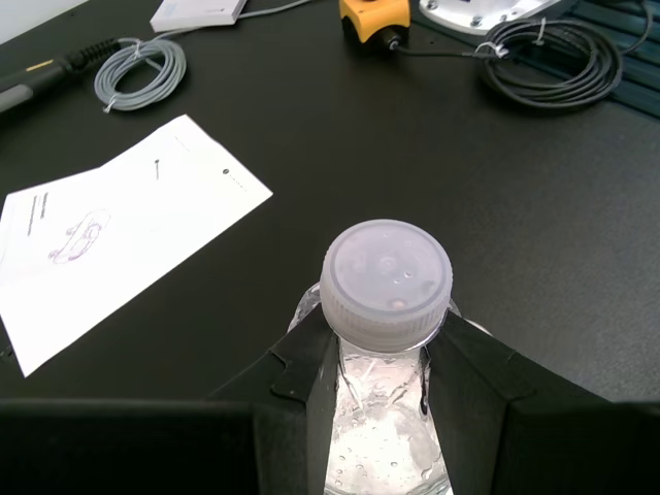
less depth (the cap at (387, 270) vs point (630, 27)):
the cap at (387, 270)
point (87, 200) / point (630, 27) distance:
727 mm
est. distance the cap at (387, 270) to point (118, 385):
356 mm
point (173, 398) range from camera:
340 mm
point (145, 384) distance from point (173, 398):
31 mm
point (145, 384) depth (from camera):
349 mm
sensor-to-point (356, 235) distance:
92 mm
